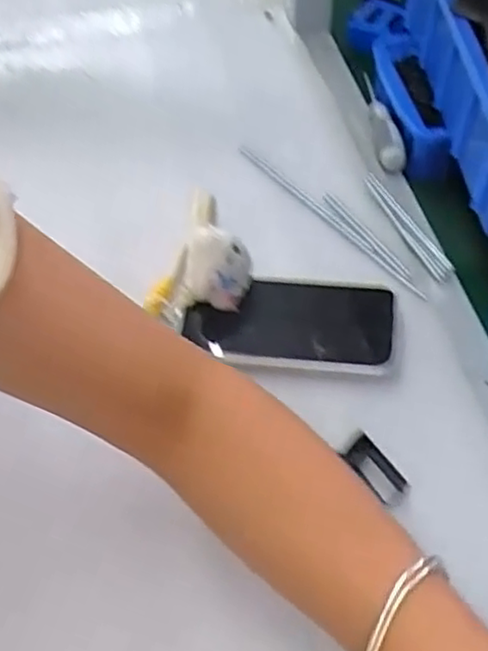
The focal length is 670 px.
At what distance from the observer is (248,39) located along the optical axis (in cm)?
66.5

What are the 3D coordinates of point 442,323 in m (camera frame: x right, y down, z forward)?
(0.142, -0.001, 0.474)

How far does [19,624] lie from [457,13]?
0.464 meters

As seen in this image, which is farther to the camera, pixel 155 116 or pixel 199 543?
pixel 155 116

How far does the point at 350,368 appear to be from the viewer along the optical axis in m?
0.437

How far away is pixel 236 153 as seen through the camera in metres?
0.596

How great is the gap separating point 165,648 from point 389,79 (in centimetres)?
46.0

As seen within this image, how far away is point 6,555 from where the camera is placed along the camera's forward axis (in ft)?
1.157

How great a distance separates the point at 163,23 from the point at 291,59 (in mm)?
152

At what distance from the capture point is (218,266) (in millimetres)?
438

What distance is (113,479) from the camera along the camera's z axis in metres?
0.356

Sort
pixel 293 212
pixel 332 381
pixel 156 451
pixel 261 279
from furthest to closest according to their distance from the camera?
pixel 293 212, pixel 261 279, pixel 332 381, pixel 156 451

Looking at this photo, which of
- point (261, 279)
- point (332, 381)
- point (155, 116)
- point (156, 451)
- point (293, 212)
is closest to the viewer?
point (156, 451)

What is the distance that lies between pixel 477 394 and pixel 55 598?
0.278 metres

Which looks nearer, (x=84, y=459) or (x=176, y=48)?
(x=84, y=459)

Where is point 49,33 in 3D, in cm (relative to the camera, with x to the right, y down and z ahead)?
(-19.5, -29.4, 68.7)

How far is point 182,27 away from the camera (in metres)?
0.688

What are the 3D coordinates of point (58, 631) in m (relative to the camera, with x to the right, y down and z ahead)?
(-0.094, 0.156, 0.350)

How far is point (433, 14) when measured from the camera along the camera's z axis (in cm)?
50.8

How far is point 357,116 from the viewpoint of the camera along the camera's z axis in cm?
59.9

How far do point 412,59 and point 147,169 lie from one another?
25.6cm

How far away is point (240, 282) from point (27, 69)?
339mm

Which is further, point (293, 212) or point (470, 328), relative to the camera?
point (293, 212)
